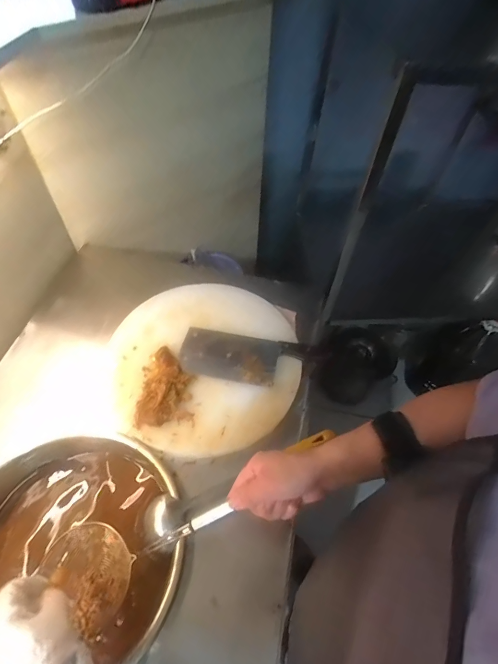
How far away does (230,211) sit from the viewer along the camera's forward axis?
1.40 metres

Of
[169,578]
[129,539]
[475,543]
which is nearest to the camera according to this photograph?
[475,543]

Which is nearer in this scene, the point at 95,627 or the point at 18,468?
the point at 95,627

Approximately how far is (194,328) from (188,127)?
2.524 ft

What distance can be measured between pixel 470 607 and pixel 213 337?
0.57m

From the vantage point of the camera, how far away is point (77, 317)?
808 millimetres

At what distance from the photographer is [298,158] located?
1213mm

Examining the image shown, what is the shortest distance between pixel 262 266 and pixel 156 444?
1135 millimetres

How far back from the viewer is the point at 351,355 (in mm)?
1344

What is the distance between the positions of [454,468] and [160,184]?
4.288ft

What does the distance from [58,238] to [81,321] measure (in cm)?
19.5

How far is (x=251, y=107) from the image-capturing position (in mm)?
1081

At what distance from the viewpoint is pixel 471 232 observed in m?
1.31

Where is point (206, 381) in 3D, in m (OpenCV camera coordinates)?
(-0.078, 0.092, 0.678)

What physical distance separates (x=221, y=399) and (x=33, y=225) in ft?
1.71

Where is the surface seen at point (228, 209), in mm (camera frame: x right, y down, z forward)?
(-78, -465, 1400)

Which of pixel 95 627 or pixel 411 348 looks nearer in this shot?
pixel 95 627

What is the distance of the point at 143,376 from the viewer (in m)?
0.68

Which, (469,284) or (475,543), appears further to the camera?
(469,284)

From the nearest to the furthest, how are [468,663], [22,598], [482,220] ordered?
[468,663] < [22,598] < [482,220]

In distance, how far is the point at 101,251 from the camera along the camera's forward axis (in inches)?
35.71

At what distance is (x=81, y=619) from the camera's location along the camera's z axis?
0.49m

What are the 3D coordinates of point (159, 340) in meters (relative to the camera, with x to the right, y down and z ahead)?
(-0.176, 0.016, 0.722)
